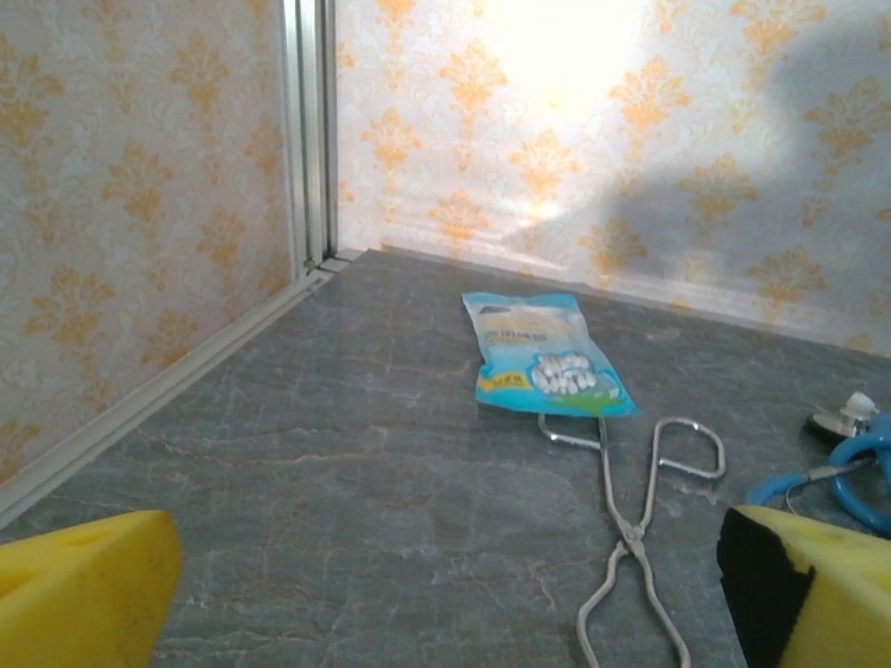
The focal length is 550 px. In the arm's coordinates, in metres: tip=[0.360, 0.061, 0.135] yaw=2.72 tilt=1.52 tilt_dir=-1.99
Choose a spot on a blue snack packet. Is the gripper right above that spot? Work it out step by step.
Blue snack packet: at (547, 368)
Where the gripper would land: below the picture
Error right in the picture ~ 0.070 m
Error up in the picture ~ 0.220 m
Picture right, in the arm's axes = (cos(yaw), sin(yaw)) = (cos(2.72), sin(2.72)) = (-0.912, 0.409)
Picture up, in the arm's axes = (-sin(yaw), cos(yaw)) = (-0.409, -0.912)
Move = error right * picture right + error up * picture up = 0.070 * (-0.912, 0.409) + 0.220 * (-0.409, -0.912) = (-0.154, -0.172) m
Target = tip + move = (0.360, 0.061) + (-0.154, -0.172) = (0.206, -0.111) m
Length of the move = sqrt((-0.154)**2 + (-0.172)**2) = 0.231 m
Lined up (within 0.02 m)? 0.231 >= 0.02, so no
